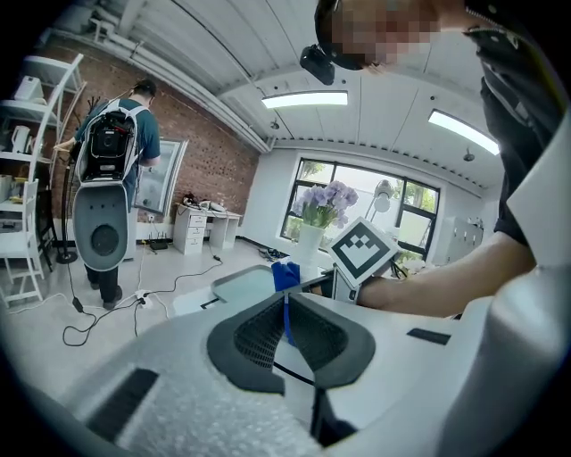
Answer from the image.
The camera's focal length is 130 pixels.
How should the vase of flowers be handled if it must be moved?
Grip it gently and keep it upright
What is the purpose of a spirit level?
A spirit level shows whether a surface is horizontal or vertical.
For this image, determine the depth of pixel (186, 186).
6.7 ft.
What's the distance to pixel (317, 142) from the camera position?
9.3 ft.
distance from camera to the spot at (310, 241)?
0.9 ft.
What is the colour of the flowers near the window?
The flowers are light purple.
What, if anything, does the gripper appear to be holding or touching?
A blue, crumpled-looking item
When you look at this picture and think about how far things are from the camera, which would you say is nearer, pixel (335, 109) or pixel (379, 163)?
Pixel (335, 109).
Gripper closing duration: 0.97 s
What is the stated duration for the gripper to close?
0.97 seconds
